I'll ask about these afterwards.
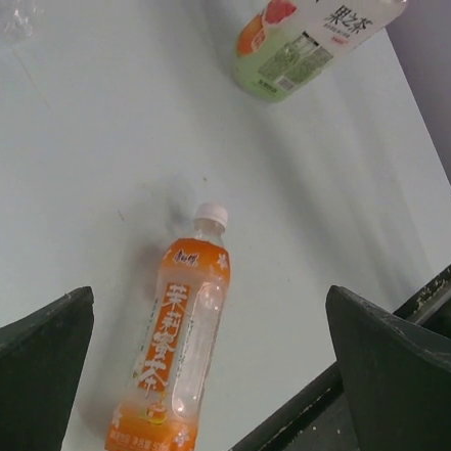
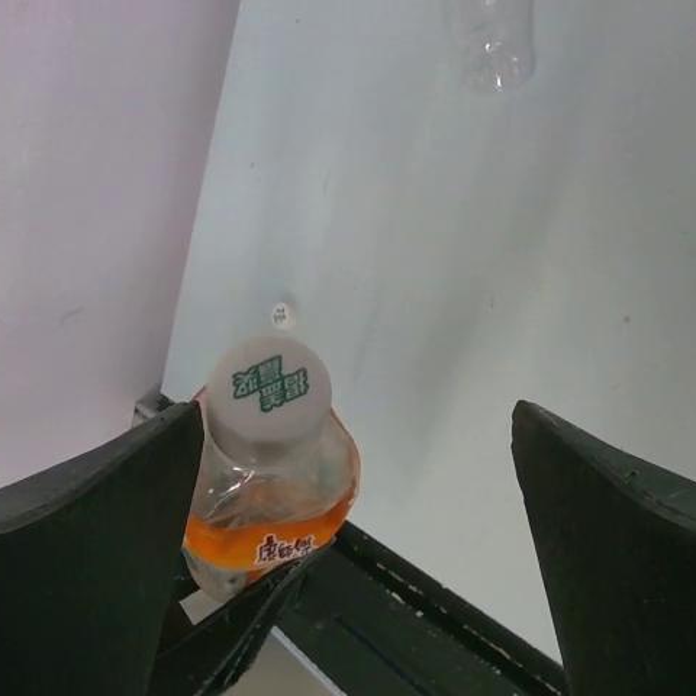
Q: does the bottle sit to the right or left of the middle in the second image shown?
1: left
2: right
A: 2
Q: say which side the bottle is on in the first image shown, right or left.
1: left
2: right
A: 1
